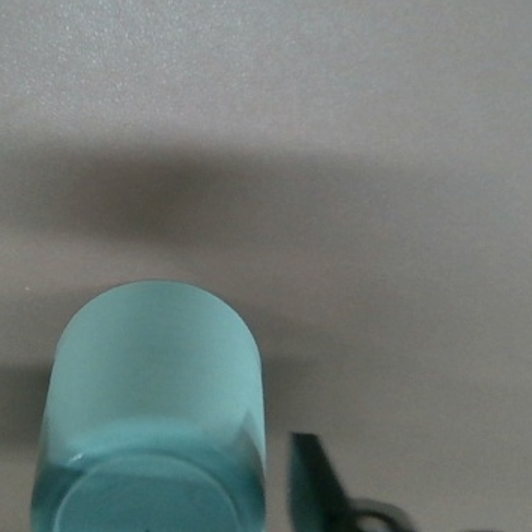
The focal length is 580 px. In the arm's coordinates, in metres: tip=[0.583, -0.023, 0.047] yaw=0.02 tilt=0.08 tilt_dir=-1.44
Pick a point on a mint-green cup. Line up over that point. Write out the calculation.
Mint-green cup: at (152, 442)
Going straight down, the gripper lands at: (142, 452)
Error right in the picture ≈ 0.003 m
Error up in the picture ≈ 0.021 m
Picture right, in the arm's axes = (cos(yaw), sin(yaw)) = (cos(0.02), sin(0.02)) = (1.000, 0.020)
Picture up, in the arm's axes = (-sin(yaw), cos(yaw)) = (-0.020, 1.000)
Move = error right × picture right + error up × picture up = 0.003 × (1.000, 0.020) + 0.021 × (-0.020, 1.000) = (0.003, 0.021) m
Target = tip + move = (0.583, -0.023) + (0.003, 0.021) = (0.586, -0.002) m
Length of the move = √(0.003² + 0.021²) = 0.021 m
Lined up to begin with (within 0.02 m)? 0.021 ≥ 0.02, so no
